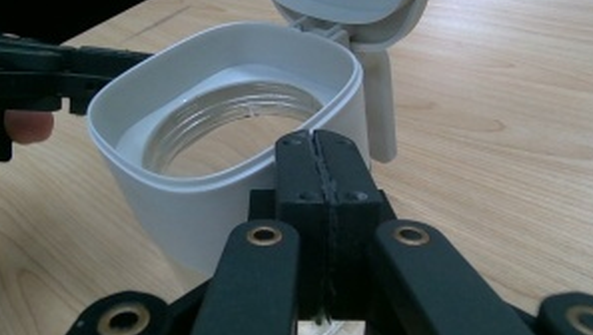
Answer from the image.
<question>Going by depth from the camera, is the collar @ (156, 184) the nearer one relative to point (58, 92)? Reply YES or NO.</question>
<answer>YES</answer>
<question>Looking at this photo, is point (478, 128) farther from the camera than point (134, 272)? Reply YES or NO.</question>
<answer>YES</answer>
<question>Quick one: how much further out is point (226, 126) than point (322, 216)? Give it in centimeters.</question>
<answer>20.5cm</answer>
<question>the camera and point (470, 24) more than 70cm apart? Reply YES or NO.</question>
<answer>NO</answer>
<question>Is distance camera to point (484, 206) smaller than 10cm? Reply YES or NO.</question>
<answer>NO</answer>
